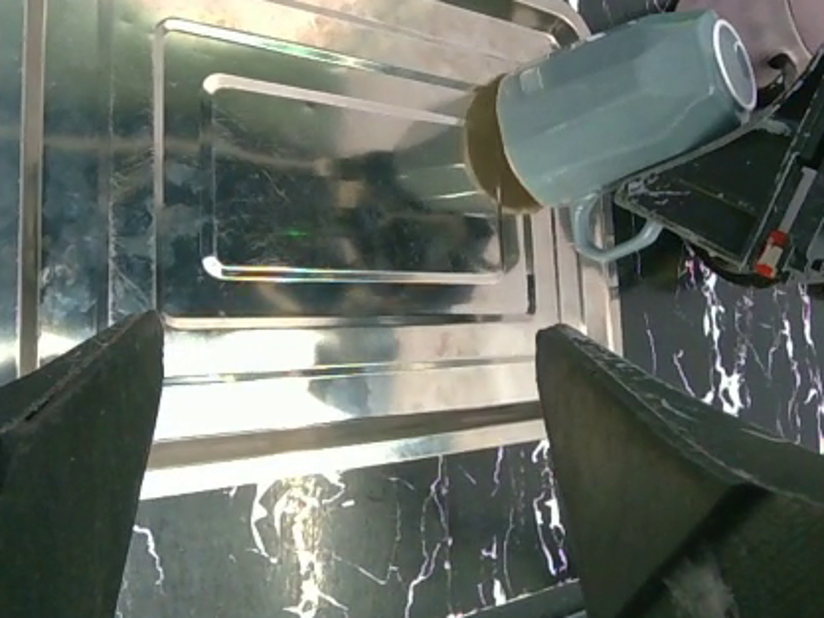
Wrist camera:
> Is the handle at [583, 212] within 0.2 m of the gripper fingertips along a straight line?
No.
> Which way — right or left — should the gripper move to line up with the mug at [653, 89]?
Right.
> To reach the mug at [653, 89] in this image, which way should the handle at [583, 212] go vertically?
Up.
